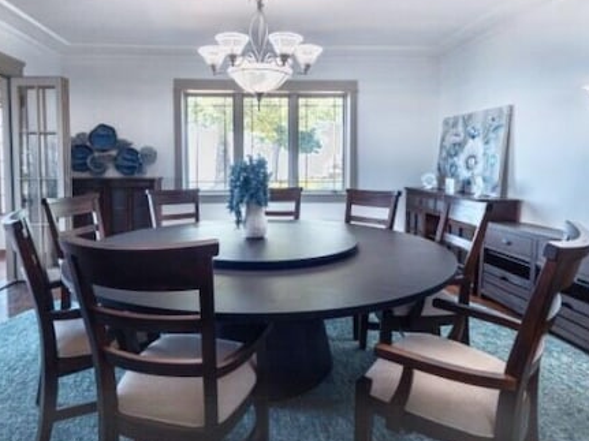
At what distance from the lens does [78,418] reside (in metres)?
2.07

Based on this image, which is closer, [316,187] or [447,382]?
[447,382]

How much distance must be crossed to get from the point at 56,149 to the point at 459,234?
3996 millimetres

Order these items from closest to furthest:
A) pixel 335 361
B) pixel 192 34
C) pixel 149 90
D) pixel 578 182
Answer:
pixel 335 361, pixel 578 182, pixel 192 34, pixel 149 90

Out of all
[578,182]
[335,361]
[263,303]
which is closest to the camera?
[263,303]

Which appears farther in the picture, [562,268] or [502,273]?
[502,273]

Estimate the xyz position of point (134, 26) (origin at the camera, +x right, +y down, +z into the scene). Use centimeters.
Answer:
(-157, -191, 409)

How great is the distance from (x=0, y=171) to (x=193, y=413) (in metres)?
5.80

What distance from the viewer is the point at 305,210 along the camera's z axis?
548 centimetres

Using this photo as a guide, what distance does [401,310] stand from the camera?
7.31 feet

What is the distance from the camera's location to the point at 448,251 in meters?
2.28

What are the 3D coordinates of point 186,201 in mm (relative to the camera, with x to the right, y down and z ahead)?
(-862, -157, 3414)

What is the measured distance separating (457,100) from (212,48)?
3357 mm

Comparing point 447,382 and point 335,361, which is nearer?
point 447,382

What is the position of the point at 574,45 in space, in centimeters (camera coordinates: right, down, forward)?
(209, -132, 334)

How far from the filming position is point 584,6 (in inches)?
127

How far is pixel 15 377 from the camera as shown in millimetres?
2432

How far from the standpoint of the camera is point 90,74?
5062 millimetres

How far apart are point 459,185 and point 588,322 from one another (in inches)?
86.1

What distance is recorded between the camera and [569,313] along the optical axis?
3014 millimetres

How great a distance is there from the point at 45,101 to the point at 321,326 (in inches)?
139

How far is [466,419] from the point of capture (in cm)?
141

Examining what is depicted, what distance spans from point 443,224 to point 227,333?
53.6 inches
